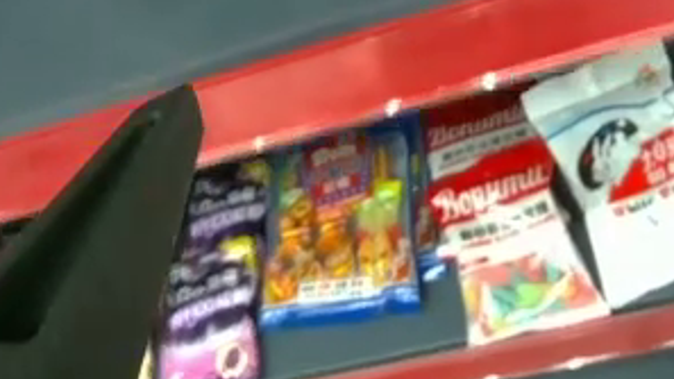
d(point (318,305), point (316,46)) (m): 0.421
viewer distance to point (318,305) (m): 0.711
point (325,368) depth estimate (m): 0.706
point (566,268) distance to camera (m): 0.633
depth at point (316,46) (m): 0.326
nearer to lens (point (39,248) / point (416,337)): point (39,248)
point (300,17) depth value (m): 0.333
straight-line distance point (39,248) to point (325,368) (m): 0.632
